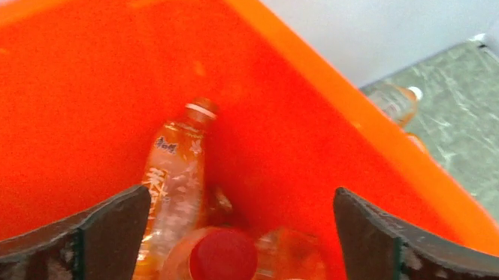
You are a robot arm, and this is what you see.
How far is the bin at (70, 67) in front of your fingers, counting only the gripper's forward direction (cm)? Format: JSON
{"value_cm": 12.0}
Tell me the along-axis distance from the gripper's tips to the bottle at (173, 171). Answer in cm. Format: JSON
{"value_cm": 9.7}
